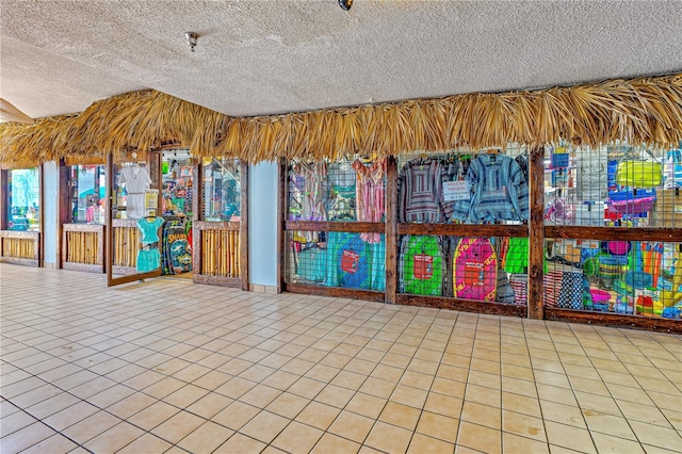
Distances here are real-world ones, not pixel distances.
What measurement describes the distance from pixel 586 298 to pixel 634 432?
207 centimetres

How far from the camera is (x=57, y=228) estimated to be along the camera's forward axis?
21.4 ft

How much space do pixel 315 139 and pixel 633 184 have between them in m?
3.45

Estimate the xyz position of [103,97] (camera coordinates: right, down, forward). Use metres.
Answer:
(-3.50, -1.91, 5.00)

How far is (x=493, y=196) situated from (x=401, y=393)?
8.72ft

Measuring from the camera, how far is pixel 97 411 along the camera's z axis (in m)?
2.01

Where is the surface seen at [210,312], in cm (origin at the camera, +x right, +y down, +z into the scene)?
(-150, 99, 390)

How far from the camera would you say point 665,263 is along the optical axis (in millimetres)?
3375

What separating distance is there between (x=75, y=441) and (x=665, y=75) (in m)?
5.15

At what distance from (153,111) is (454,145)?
3.96 m

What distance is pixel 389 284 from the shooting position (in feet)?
14.1

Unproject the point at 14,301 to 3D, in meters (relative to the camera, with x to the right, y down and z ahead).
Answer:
(-4.16, 0.94, 4.32)

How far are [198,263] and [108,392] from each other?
3.28 metres

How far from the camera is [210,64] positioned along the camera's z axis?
9.63 ft

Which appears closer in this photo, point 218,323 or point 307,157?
point 218,323

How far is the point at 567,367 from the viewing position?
102 inches

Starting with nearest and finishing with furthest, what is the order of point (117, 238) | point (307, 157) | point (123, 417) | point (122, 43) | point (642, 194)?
point (123, 417) < point (122, 43) < point (642, 194) < point (307, 157) < point (117, 238)

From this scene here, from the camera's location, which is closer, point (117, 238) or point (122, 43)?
point (122, 43)

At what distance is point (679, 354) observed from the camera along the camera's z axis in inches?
111

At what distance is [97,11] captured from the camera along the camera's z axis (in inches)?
84.0

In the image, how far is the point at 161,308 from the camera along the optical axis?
4.06 m

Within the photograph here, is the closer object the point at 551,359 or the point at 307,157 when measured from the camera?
the point at 551,359

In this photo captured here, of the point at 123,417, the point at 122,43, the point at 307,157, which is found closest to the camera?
the point at 123,417
